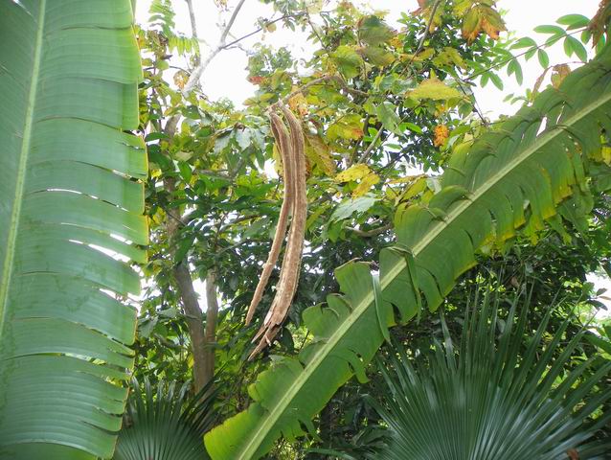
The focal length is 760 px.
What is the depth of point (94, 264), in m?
2.058
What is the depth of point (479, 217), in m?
2.325
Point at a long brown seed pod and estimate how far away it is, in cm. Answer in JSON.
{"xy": [291, 242], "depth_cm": 205.7}
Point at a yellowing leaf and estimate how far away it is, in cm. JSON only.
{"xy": [434, 90], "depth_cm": 244.5}
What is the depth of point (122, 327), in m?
2.067
